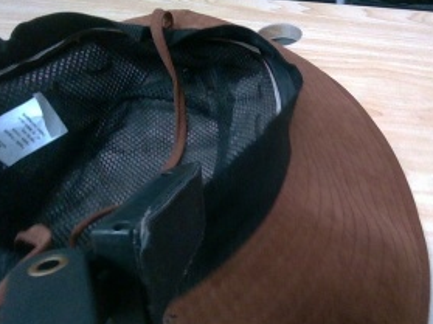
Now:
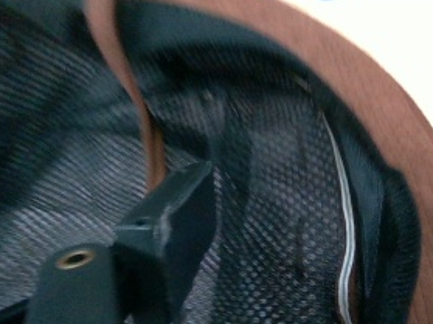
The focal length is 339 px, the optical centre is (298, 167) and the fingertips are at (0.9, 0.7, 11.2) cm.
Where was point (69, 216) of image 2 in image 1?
[127, 155]
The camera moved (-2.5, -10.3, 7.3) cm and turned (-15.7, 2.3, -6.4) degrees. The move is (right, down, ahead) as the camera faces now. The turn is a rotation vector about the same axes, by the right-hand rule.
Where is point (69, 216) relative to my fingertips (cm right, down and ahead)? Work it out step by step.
In image 1: (127, 155)
Lens distortion: small
Without the rotation = (127, 155) rotated by (15.7, -2.3, 6.4) degrees = (107, 35)
Parallax in y = 35 - 216 = -181 px
Pixels from centre = 35 - 167 = -132 px
Depth = (focal length · move down - pixels from centre · move ahead) / parallax = (339 · (-10.3) - (-132) · 7.3) / (-181) = (-3491.7 - (-963.6)) / (-181) = -2528.1 / (-181) = 14.0 cm
Right of the camera ≈ -9.6 cm
Down from the camera ≈ 2.1 cm
Offset = (right, down, depth) - fingertips = (-9.6, 2.1, 14.0) - (0.9, 0.7, 11.2) = (-10.5, 1.4, 2.8) cm
Between the fingers? no
